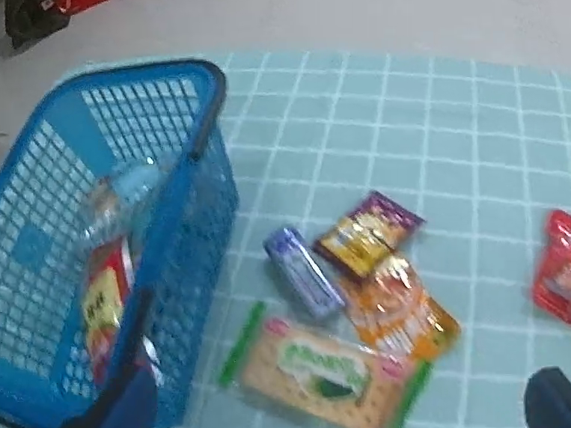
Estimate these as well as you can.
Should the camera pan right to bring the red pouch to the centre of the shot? yes
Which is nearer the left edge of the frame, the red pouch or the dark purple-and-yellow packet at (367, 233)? the dark purple-and-yellow packet
